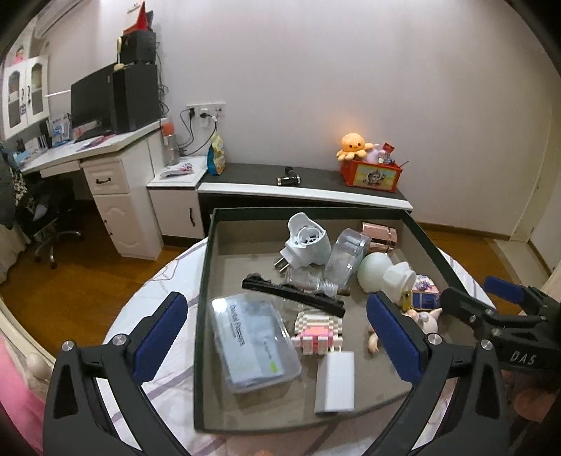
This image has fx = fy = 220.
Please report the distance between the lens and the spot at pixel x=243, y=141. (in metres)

1.208m.

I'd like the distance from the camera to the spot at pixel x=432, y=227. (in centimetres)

152.5cm.

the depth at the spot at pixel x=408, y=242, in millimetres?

274mm.

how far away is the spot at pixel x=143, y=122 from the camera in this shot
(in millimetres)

899mm.

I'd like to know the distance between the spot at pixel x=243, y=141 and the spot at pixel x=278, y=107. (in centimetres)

29.7cm.

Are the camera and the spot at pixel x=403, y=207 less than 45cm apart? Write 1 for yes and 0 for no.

0

